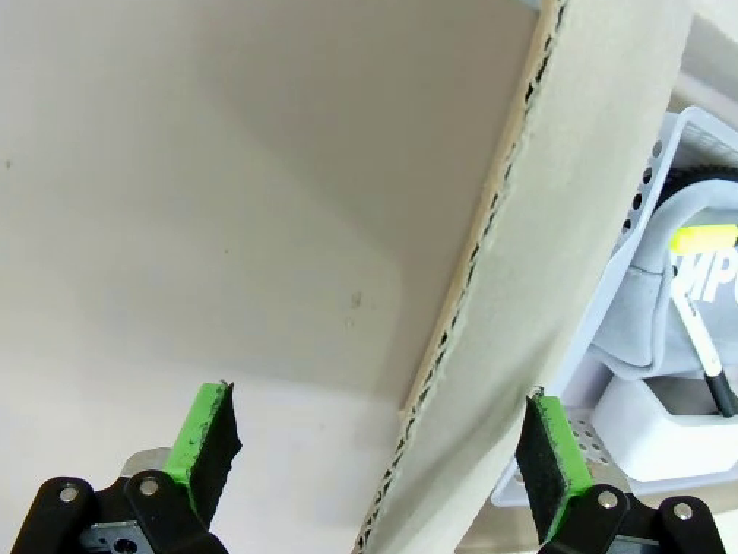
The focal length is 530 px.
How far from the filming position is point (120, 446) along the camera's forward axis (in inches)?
11.83

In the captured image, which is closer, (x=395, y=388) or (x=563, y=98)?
(x=563, y=98)

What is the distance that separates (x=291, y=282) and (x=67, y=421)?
17.2cm

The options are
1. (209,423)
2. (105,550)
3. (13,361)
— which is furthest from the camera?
(13,361)

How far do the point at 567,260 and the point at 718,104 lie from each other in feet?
0.733

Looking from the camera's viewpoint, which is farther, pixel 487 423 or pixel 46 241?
pixel 46 241

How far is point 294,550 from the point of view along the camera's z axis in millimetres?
378

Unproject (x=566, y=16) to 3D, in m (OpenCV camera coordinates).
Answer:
(0.040, -0.052, 0.093)

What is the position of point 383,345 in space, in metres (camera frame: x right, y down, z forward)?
(0.008, 0.039, 0.298)

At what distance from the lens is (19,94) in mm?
198

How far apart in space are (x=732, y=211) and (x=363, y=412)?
270 millimetres

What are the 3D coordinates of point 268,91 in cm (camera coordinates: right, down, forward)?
(-4.4, -8.3, 22.4)

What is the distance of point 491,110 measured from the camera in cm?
24.6

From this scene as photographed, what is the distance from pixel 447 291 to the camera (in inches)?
11.41

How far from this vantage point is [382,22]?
21.8 cm

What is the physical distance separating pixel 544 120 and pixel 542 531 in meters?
0.098

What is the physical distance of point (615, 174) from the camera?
13.8 centimetres

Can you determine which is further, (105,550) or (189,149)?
(189,149)

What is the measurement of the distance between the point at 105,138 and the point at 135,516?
0.181 m

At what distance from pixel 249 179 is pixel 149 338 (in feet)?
0.345

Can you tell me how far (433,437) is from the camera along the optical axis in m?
0.129

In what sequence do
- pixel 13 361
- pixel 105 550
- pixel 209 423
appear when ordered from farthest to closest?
pixel 13 361 > pixel 209 423 > pixel 105 550

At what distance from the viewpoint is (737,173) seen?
0.875 ft
